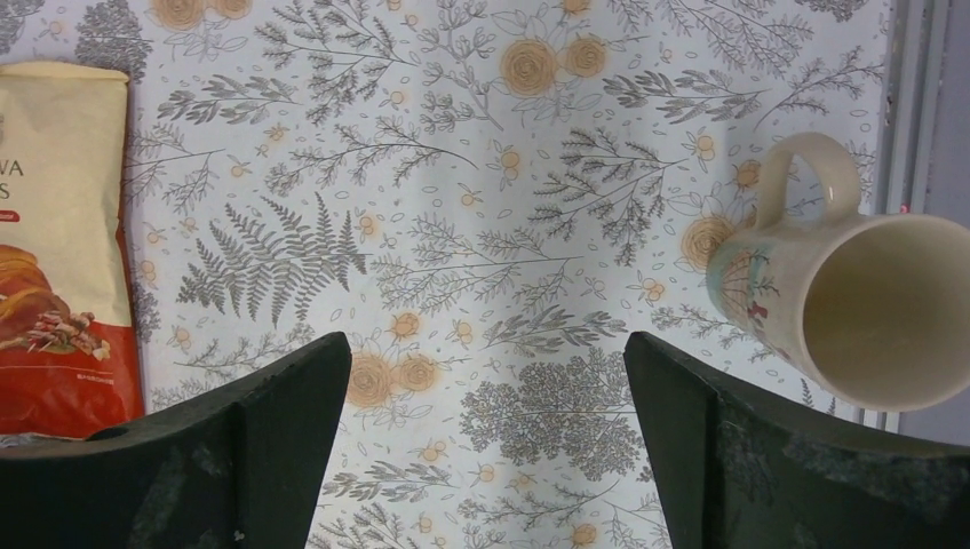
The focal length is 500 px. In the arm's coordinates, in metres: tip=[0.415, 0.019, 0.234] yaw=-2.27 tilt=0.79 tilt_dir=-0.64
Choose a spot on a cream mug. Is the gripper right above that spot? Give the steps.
Cream mug: at (852, 303)
Where the gripper would land: (509, 279)
Error right in the image: about 0.215 m
Error up in the image: about -0.011 m
Image right, in the arm's axes = (cos(yaw), sin(yaw)) = (cos(-2.27), sin(-2.27)) = (-0.644, -0.765)
Image up, in the arm's axes = (-sin(yaw), cos(yaw)) = (0.765, -0.644)
Move = error right * image right + error up * image up = 0.215 * (-0.644, -0.765) + (-0.011) * (0.765, -0.644) = (-0.147, -0.157) m
New position = tip + move = (0.415, 0.019) + (-0.147, -0.157) = (0.268, -0.138) m
Length of the move = sqrt((-0.147)^2 + (-0.157)^2) = 0.215 m
Lined up (within 0.02 m)? 0.215 >= 0.02, so no
